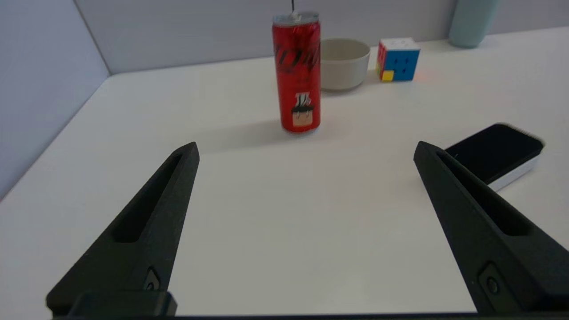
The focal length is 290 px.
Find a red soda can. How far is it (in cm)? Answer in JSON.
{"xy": [295, 26], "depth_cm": 31.0}
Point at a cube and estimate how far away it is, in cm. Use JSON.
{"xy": [398, 51], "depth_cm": 46.8}
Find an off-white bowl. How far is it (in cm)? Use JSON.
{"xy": [344, 52], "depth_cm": 53.1}
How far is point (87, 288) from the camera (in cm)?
6.2
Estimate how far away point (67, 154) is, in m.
0.411
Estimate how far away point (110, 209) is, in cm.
32.4
